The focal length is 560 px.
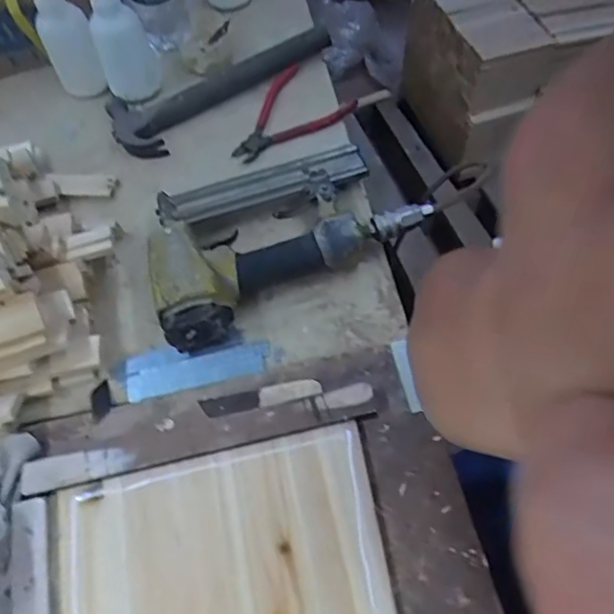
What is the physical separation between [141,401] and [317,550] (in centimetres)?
19.4

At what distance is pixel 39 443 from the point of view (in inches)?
18.20

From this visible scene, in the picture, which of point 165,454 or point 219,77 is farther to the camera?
point 219,77

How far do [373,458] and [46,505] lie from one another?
0.833 feet

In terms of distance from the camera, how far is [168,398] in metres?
0.480

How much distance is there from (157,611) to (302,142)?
17.89 inches

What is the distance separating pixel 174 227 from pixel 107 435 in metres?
0.189

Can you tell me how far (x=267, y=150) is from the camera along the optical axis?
2.013 feet

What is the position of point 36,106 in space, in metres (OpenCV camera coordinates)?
(-0.325, -0.240, 0.673)

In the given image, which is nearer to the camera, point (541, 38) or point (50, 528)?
point (50, 528)

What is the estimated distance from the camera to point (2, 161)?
0.555 m

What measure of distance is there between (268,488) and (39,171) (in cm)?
42.8

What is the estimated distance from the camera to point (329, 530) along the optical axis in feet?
1.330

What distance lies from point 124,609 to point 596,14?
3.644 feet

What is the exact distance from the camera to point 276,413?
0.447 metres

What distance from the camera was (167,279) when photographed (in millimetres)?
469

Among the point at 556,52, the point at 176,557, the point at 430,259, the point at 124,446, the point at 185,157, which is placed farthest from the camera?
the point at 430,259

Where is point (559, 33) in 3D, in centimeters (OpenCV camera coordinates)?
(44.5, -48.1, 98.6)

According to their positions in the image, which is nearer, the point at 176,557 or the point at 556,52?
the point at 176,557

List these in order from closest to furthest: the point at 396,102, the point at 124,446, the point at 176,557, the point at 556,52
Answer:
the point at 176,557
the point at 124,446
the point at 556,52
the point at 396,102

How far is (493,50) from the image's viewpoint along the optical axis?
1.193 meters

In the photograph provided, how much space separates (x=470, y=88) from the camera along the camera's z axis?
1.022 metres

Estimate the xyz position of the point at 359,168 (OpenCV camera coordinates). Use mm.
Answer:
(52, -138, 558)
